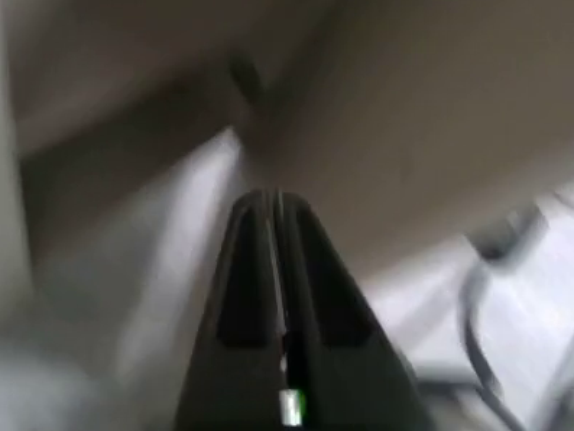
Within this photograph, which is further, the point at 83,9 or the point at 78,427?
the point at 78,427

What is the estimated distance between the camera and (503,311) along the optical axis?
1345mm

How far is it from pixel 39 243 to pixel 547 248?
1460 millimetres

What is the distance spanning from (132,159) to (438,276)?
903 millimetres

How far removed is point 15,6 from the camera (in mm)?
355

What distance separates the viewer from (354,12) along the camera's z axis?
0.52 m

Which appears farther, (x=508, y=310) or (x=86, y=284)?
(x=508, y=310)

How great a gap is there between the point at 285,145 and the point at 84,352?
0.41 m

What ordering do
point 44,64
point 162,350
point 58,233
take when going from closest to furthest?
point 44,64, point 58,233, point 162,350

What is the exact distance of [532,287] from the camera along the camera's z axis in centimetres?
143.1

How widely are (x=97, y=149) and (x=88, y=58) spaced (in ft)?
0.94

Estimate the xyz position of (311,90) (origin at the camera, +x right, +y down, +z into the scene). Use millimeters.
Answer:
(30, -160, 611)

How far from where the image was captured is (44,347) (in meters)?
0.60

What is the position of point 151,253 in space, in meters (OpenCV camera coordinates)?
(-0.217, 0.061, 0.729)

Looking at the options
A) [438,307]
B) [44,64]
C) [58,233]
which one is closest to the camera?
[44,64]

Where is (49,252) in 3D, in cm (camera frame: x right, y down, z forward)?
(-29.2, 4.5, 55.0)

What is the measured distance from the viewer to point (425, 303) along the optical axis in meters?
1.23

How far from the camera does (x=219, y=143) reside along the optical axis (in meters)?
0.74

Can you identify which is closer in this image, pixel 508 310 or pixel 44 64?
pixel 44 64

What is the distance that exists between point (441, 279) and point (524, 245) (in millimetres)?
347

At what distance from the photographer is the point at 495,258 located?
139.1 centimetres

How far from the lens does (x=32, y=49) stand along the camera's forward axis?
0.35 metres

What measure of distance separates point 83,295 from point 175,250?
161 mm
